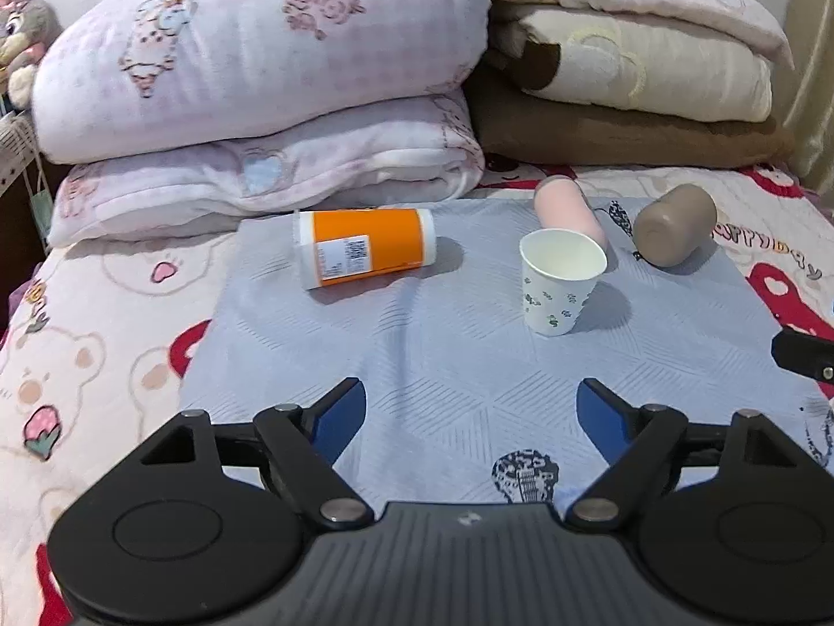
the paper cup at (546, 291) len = 9.4 centimetres
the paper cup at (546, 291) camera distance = 35.7 centimetres
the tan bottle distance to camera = 42.9 centimetres
